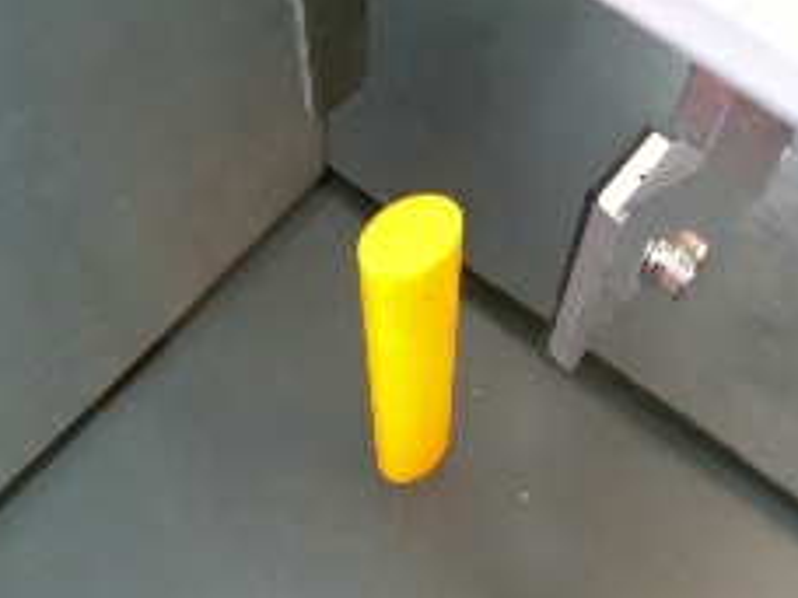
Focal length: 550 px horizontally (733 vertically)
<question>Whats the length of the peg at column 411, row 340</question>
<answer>100 mm</answer>
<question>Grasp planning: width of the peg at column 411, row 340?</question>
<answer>32 mm</answer>
